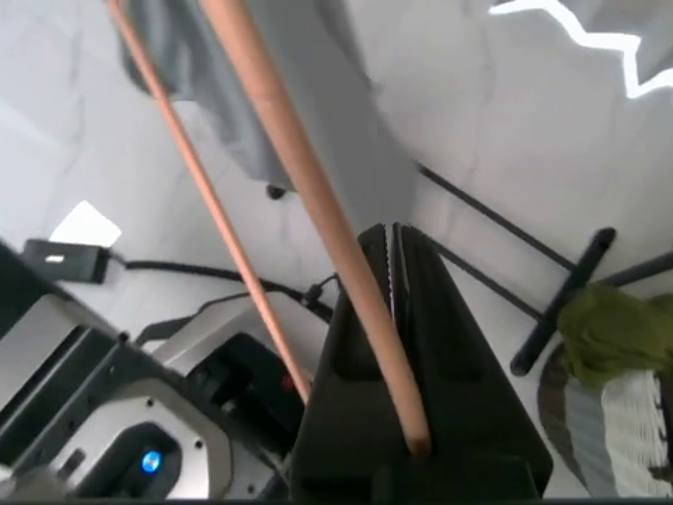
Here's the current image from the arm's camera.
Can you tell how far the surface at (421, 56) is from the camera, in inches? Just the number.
48.1
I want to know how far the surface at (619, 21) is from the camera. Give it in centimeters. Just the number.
107.6
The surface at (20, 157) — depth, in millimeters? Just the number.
1271
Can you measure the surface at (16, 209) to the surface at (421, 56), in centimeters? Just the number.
116.8
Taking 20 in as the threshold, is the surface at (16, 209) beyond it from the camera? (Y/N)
Y
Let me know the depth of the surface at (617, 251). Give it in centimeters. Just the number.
103.3
